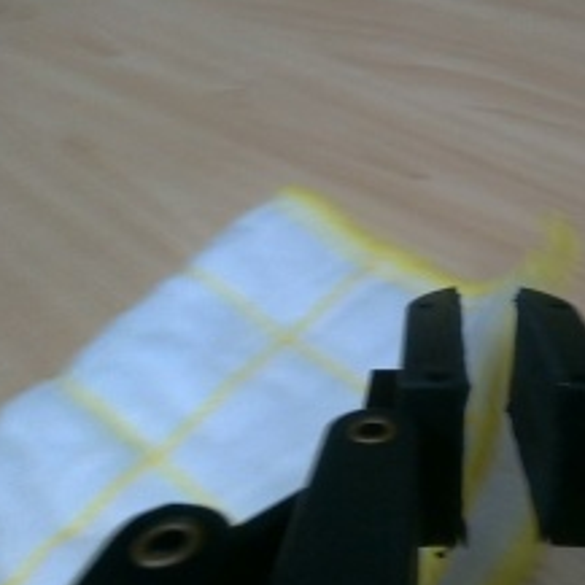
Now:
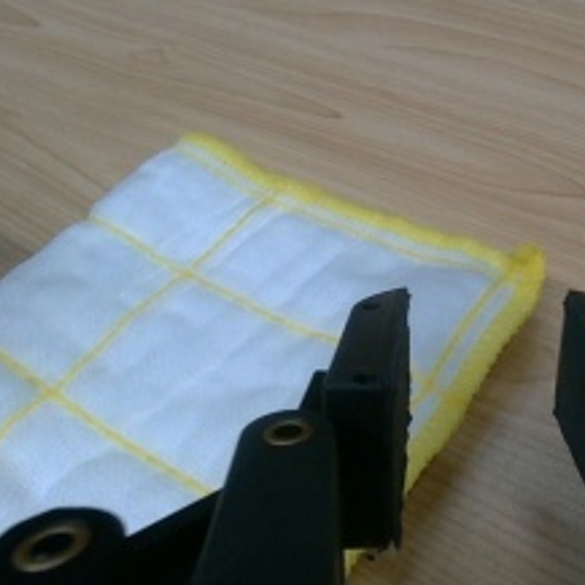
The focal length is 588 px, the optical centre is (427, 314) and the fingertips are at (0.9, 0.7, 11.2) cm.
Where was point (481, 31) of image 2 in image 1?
[564, 97]
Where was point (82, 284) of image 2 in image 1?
[185, 342]
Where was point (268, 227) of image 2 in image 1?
[368, 295]
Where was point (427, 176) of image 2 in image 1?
[517, 250]
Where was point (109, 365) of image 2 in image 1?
[212, 433]
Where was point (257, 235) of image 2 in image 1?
[358, 303]
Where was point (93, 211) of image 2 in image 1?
[194, 263]
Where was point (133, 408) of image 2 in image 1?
[238, 481]
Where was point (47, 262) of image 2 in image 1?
[149, 315]
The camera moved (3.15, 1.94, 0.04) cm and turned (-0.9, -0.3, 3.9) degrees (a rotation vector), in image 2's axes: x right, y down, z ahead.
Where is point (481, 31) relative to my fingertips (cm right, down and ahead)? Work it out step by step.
Match in image 1: (564, 97)
Lens distortion: small
Corrected for the turn = (564, 97) rotated by (0.9, 0.3, -3.9) degrees = (553, 77)
Parallax in x = 553 - 481 = 72 px
Pixels from centre = 553 - 427 = 126 px
Depth = (focal length * move right - pixels from centre * move ahead) / parallax = (588 * 3.15 - 126 * 0.04) / 72 = (1852.2 - 5.04) / 72 = 1847.16 / 72 = 25.7 cm
Right of the camera = (x - centre x) * depth / focal length = (481 - 427) * 25.7 / 588 = 2.4 cm
Down from the camera = (y - centre y) * depth / focal length = (31 - 314) * 25.7 / 588 = -12.4 cm
Offset = (right, down, depth) - fingertips = (2.4, -12.4, 25.7) - (0.9, 0.7, 11.2) = (1.5, -13.1, 14.5) cm
Would the fingertips close on that exact spot? no
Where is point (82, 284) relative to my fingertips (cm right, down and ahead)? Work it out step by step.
Match in image 1: (185, 342)
Lens distortion: small
Corrected for the turn = (185, 342) rotated by (0.9, 0.3, -3.9) degrees = (191, 349)
Parallax in x = 191 - 82 = 109 px
Pixels from centre = 191 - 427 = -236 px
Depth = (focal length * move right - pixels from centre * move ahead) / parallax = (588 * 3.15 - (-236) * 0.04) / 109 = (1852.2 - (-9.44)) / 109 = 1861.64 / 109 = 17.1 cm
Right of the camera = (x - centre x) * depth / focal length = (82 - 427) * 17.1 / 588 = -10.0 cm
Down from the camera = (y - centre y) * depth / focal length = (284 - 314) * 17.1 / 588 = -0.9 cm
Offset = (right, down, depth) - fingertips = (-10.0, -0.9, 17.1) - (0.9, 0.7, 11.2) = (-10.9, -1.6, 5.9) cm
Would the fingertips close on that exact spot? no
